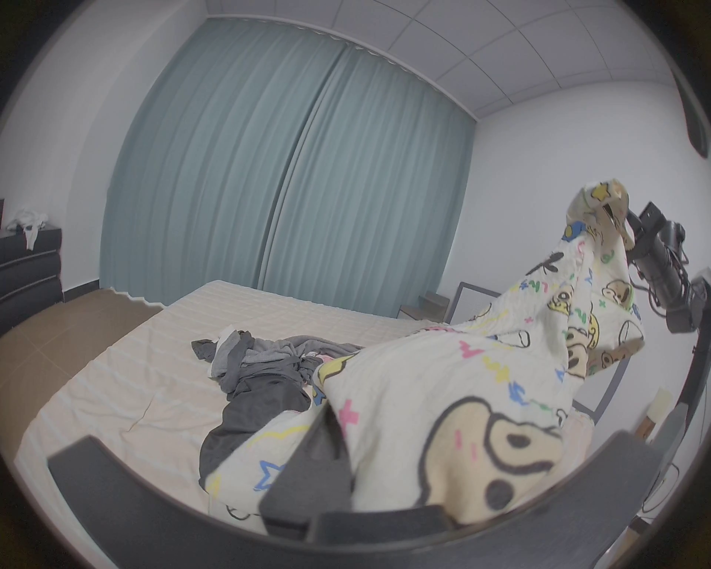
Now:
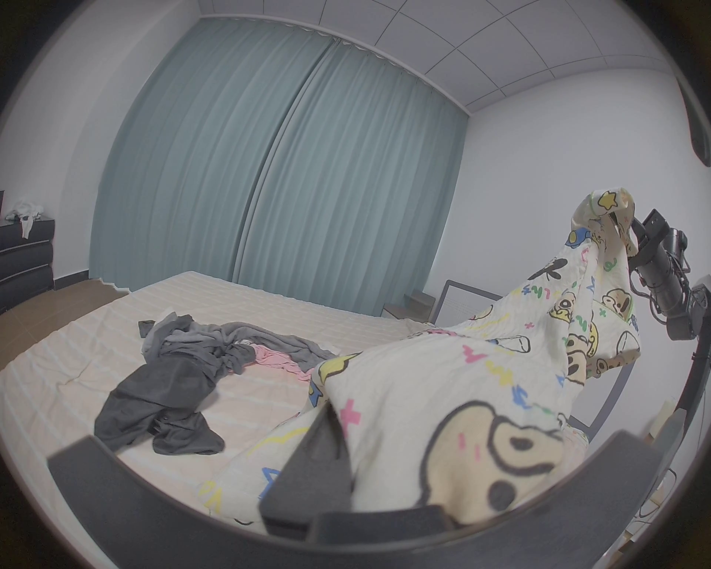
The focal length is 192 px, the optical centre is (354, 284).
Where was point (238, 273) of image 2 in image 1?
[263, 281]
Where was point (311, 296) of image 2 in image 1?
[334, 301]
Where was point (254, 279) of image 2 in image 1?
[279, 285]
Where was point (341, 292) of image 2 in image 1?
[361, 296]
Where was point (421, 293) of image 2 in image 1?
[435, 294]
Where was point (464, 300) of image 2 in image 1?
[477, 301]
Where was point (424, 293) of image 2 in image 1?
[438, 294]
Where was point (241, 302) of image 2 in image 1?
[280, 312]
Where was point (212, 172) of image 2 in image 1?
[232, 178]
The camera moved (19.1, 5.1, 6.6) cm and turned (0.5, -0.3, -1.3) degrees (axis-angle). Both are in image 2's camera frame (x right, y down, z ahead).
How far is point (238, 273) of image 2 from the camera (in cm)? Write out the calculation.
Match in image 1: (263, 281)
Lens distortion: too large to triangulate
Depth by eye ≈ 132.8 cm
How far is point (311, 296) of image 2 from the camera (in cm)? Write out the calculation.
Match in image 1: (334, 301)
Lens distortion: small
Corrected for the turn = (334, 301) rotated by (-0.5, 0.3, 1.3) degrees = (335, 302)
Disparity in x = 335 − 311 = 24 px
Pixels from centre = 335 − 354 = -19 px
Depth = (focal length × move right − pixels from centre × move ahead) ÷ disparity = (192 × 19.1 − (-19) × 6.6) ÷ 24 = (3667.2 − (-125.4)) ÷ 24 = 3792.6 ÷ 24 = 158.0 cm
